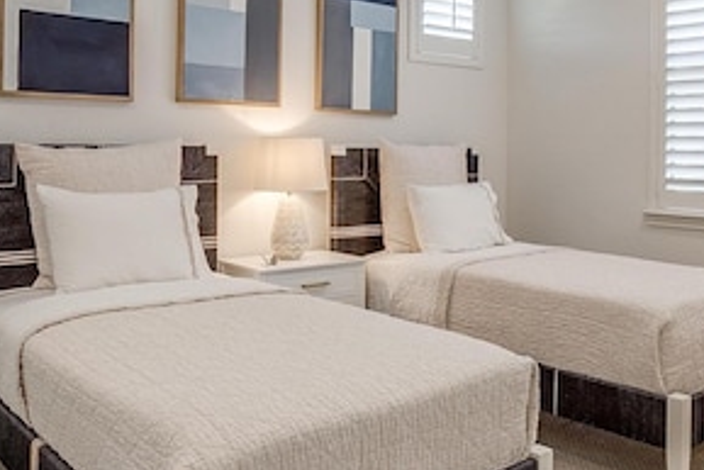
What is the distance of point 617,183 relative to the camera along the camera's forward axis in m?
4.36

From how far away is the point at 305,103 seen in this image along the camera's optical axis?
4086mm

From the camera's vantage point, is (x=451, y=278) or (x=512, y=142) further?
(x=512, y=142)

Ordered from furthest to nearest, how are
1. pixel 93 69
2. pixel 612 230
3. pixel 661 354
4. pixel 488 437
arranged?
pixel 612 230 → pixel 93 69 → pixel 661 354 → pixel 488 437

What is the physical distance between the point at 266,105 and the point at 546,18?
1975 mm

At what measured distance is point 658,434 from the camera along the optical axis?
2653 millimetres

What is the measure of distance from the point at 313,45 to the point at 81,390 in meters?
2.53

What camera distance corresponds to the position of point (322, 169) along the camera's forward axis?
374 centimetres

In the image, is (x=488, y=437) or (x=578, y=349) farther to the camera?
(x=578, y=349)

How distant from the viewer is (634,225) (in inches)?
169

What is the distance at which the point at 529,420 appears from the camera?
2164 millimetres

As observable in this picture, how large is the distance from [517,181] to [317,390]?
343cm

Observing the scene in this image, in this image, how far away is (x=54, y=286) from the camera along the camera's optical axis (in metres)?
3.07

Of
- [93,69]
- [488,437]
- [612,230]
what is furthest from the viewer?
[612,230]

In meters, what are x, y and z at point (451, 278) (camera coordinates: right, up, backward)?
(0.47, -0.20, -3.54)

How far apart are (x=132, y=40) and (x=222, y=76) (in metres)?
0.46

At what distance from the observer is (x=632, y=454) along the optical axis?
3.21m

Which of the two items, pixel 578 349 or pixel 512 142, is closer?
pixel 578 349

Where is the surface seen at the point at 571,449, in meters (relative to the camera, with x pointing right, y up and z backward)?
(0.95, -0.91, -3.29)

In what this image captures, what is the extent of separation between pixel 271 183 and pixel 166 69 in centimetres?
72

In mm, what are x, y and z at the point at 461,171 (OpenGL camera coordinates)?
(652, 376, -4425)

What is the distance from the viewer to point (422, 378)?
197 centimetres

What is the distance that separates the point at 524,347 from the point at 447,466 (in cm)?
129
